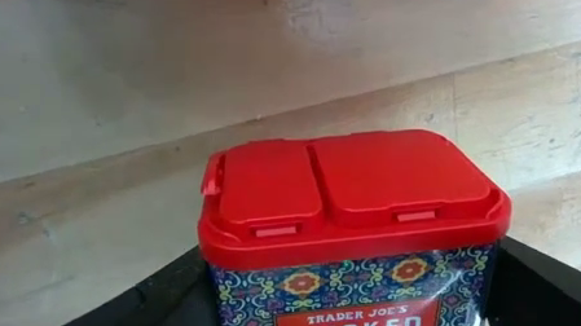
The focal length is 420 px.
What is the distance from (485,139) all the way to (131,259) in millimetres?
120

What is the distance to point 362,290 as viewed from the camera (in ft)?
0.274

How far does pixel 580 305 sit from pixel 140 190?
0.363 ft

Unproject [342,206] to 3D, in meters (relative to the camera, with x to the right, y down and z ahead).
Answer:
(0.010, 0.008, 0.080)

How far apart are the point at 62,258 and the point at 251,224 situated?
8.4 cm

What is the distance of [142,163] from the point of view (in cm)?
12.2

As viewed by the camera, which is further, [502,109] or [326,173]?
[502,109]

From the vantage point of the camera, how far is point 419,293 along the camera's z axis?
85 mm

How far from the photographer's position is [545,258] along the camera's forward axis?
0.081 meters

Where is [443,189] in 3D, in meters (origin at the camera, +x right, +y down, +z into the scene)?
(0.031, 0.005, 0.084)

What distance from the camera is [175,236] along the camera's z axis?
0.436ft

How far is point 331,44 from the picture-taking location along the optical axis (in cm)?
11.5

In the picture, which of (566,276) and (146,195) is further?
(146,195)

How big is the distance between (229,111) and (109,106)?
0.104 feet

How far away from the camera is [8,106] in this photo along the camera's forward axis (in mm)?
112

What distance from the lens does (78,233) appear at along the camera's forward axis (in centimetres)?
12.9

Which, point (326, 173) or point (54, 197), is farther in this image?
point (54, 197)
